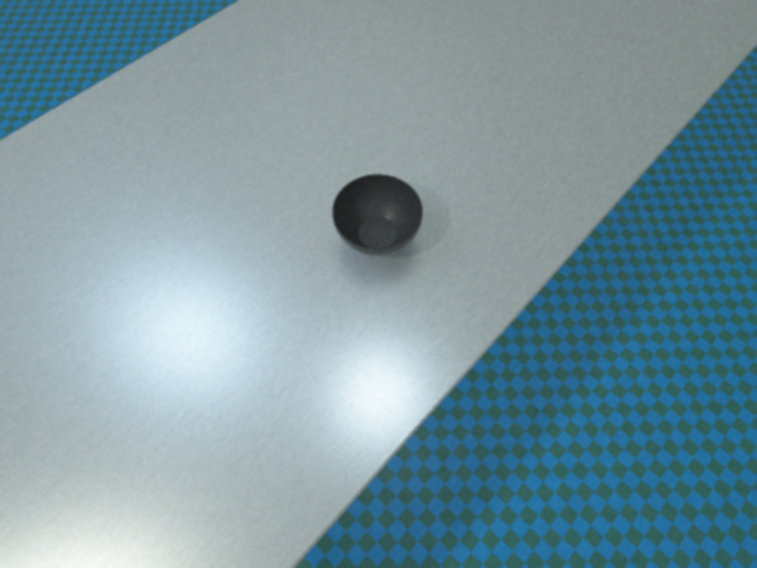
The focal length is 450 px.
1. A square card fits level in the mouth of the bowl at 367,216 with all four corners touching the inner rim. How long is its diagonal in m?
approximately 0.091 m
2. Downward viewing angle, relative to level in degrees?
approximately 65 degrees
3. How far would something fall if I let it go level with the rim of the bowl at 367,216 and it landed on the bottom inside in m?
approximately 0.042 m
